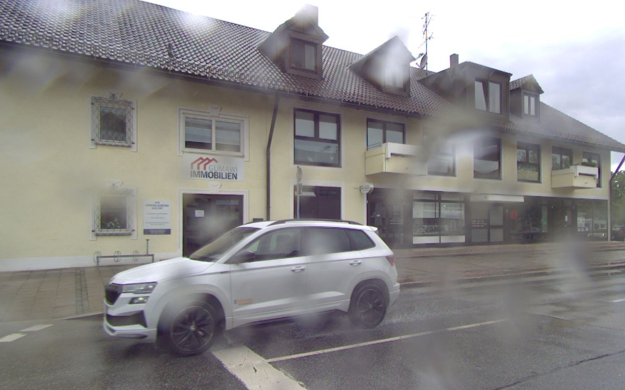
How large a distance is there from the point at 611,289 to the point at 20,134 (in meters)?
16.0

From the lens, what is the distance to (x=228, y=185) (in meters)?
14.8

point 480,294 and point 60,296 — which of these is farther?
point 60,296

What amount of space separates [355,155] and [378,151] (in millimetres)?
1197

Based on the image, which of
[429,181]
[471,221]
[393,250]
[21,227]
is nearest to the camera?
[393,250]

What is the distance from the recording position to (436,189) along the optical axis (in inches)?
776

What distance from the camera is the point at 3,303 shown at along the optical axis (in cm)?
1143

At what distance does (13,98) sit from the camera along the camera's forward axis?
1188 centimetres

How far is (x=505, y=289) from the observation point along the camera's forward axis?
9.04m

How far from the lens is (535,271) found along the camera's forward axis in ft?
42.4

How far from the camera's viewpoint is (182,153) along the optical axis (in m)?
14.1

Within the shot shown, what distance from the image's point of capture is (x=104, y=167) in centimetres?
1288

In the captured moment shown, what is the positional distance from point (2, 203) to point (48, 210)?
1098mm

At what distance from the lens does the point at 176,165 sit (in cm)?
1392

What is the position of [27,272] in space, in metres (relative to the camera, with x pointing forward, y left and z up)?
(11.65, 8.13, -2.14)

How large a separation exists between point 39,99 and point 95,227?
388 cm

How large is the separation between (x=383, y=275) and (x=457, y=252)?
41.6ft

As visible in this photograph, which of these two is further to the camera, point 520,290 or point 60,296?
point 60,296

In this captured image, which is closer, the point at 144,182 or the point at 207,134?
the point at 144,182

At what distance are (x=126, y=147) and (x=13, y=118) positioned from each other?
3.00m

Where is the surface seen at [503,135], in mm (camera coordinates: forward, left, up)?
(22256, -10388, 3099)

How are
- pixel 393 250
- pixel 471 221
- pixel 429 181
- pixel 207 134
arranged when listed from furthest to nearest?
1. pixel 471 221
2. pixel 429 181
3. pixel 207 134
4. pixel 393 250

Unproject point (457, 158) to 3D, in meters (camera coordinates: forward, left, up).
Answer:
(20.51, -7.28, 1.77)
